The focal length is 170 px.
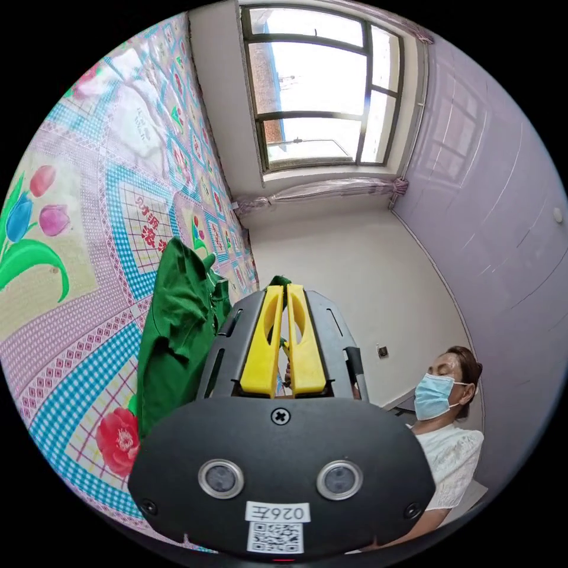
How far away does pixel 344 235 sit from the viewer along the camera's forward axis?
2066 millimetres

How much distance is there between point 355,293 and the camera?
1755 mm

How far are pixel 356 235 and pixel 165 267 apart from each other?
2246 mm

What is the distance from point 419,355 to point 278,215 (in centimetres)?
239.8

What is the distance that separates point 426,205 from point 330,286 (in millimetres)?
1880

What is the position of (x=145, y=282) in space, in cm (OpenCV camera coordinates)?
(-24.9, -1.3, 23.3)

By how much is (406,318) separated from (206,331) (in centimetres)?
200.9

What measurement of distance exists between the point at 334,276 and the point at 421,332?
1254mm

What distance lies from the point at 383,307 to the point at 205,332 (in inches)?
71.43

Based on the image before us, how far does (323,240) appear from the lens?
2036mm

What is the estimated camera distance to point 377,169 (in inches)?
71.26

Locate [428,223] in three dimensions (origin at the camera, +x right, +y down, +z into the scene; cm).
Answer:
(203.7, -94.6, 175.2)

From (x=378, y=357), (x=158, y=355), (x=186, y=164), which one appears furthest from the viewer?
(x=378, y=357)

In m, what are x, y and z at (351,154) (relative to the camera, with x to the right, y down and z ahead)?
(0.892, -1.856, 1.740)

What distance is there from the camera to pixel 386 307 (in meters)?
1.68

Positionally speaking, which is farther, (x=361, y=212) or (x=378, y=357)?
(x=361, y=212)

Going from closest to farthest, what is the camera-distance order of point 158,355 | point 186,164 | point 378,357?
point 158,355 < point 186,164 < point 378,357

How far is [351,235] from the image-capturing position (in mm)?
2069

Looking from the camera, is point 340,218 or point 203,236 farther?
point 340,218

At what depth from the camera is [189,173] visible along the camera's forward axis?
526 mm

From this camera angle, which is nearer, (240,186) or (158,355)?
(158,355)

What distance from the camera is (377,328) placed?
159.3cm

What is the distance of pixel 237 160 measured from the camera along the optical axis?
131.5 cm
